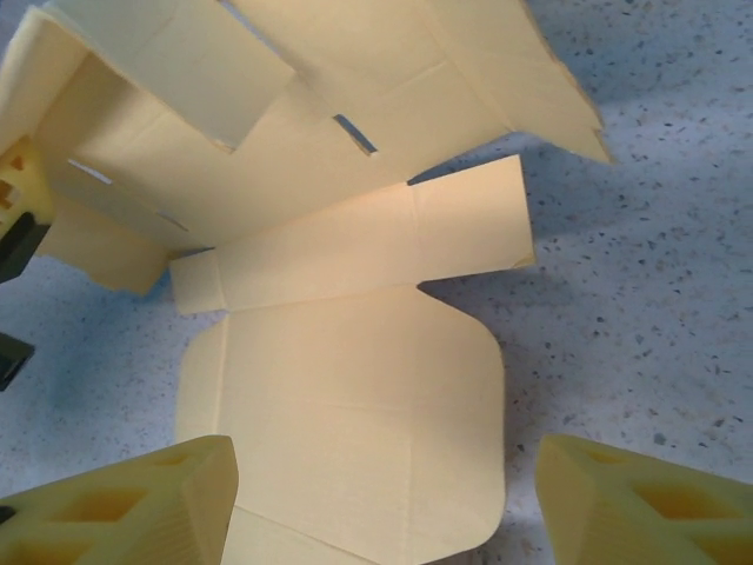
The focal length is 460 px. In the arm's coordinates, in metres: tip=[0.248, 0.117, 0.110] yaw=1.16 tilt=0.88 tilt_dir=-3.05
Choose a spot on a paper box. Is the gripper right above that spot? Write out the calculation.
Paper box: pixel (320, 79)
Spot straight below the gripper: (510, 440)
Offset right in the picture ≈ -0.026 m
Offset up in the picture ≈ 0.109 m
Picture right, in the arm's axes = (cos(yaw), sin(yaw)) = (cos(1.16), sin(1.16)) = (0.399, 0.917)
Picture up, in the arm's axes = (-sin(yaw), cos(yaw)) = (-0.917, 0.399)
Move = offset right × picture right + offset up × picture up = -0.026 × (0.399, 0.917) + 0.109 × (-0.917, 0.399) = (-0.110, 0.020) m
New position = tip + move = (0.248, 0.117) + (-0.110, 0.020) = (0.138, 0.137) m
Length of the move = √((-0.110)² + 0.020²) = 0.112 m
Lined up (within 0.02 m)? 0.112 ≥ 0.02, so no
